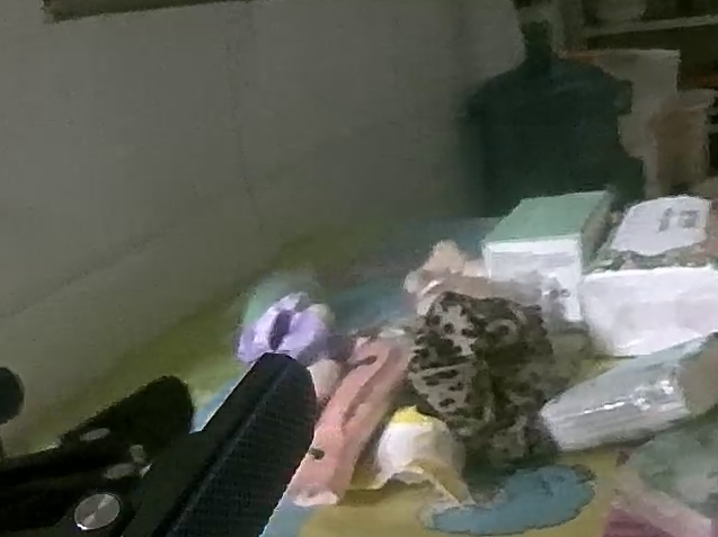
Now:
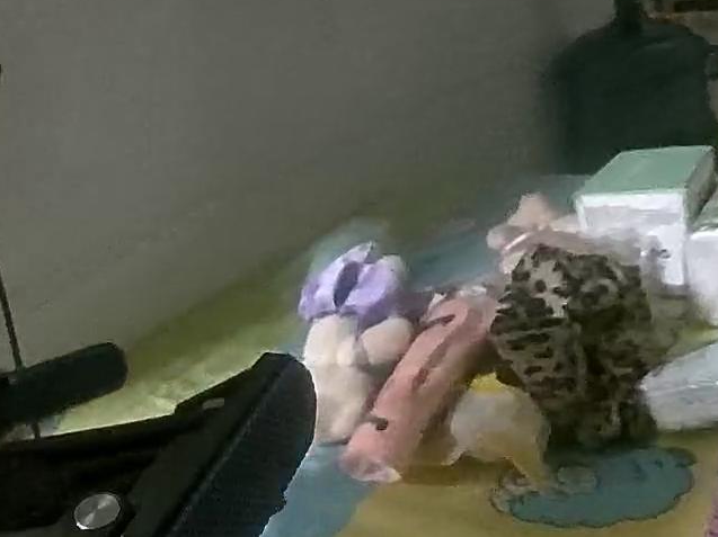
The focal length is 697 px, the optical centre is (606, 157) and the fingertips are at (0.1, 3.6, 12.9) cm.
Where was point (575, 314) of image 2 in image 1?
[481, 352]
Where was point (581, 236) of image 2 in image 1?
[488, 280]
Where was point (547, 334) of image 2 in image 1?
[456, 370]
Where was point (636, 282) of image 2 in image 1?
[537, 320]
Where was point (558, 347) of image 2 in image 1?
[467, 381]
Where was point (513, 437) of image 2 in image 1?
[434, 461]
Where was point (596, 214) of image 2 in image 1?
[501, 259]
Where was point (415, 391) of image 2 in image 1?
[346, 424]
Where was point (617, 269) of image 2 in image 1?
[517, 310]
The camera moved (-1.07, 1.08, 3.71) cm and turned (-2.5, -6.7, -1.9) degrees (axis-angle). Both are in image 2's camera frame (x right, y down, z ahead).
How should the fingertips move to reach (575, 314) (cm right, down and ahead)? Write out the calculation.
Match in image 1: (481, 352)
Lens distortion: too large to triangulate
Estimated depth ≈ 27.3 cm
Right of the camera ≈ -1.2 cm
Down from the camera ≈ 6.3 cm
From the fingertips = (right, down, depth) - fingertips = (-1.2, 6.3, 27.3) - (0.1, 3.6, 12.9) = (-1.3, 2.7, 14.4) cm
Between the fingers? no
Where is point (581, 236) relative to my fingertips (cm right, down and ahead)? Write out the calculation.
Match in image 1: (488, 280)
Lens distortion: too large to triangulate
Estimated depth ≈ 38.4 cm
Right of the camera = (x - centre x) * depth / focal length = (581 - 606) * 38.4 / 697 = -1.4 cm
Down from the camera = (y - centre y) * depth / focal length = (236 - 157) * 38.4 / 697 = 4.4 cm
From the fingertips = (right, down, depth) - fingertips = (-1.4, 4.4, 38.4) - (0.1, 3.6, 12.9) = (-1.5, 0.8, 25.5) cm
Between the fingers? no
